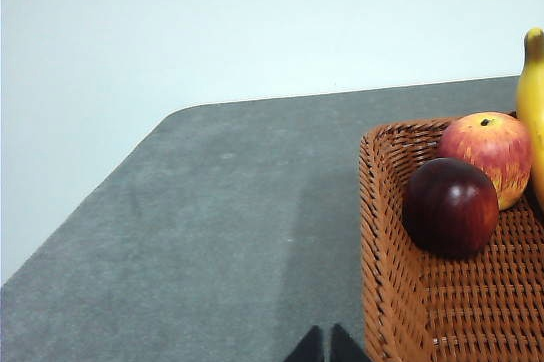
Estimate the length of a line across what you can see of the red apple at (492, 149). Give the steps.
True size: about 7.0 cm
Endpoints: (458, 119), (528, 181)
Size in the image = sqrt((528 - 458)^2 + (181 - 119)^2) = 94 px
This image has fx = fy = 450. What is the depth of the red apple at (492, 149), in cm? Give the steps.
Depth = focal length * true size / size in the image = 450 * 7.0 / 94 = 33.5 cm
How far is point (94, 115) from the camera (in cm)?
71.1
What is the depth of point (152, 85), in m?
0.69
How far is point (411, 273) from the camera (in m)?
0.29
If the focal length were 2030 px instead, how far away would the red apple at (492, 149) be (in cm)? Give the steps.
Depth = focal length * true size / size in the image = 2030 * 7.0 / 94 = 151.2 cm
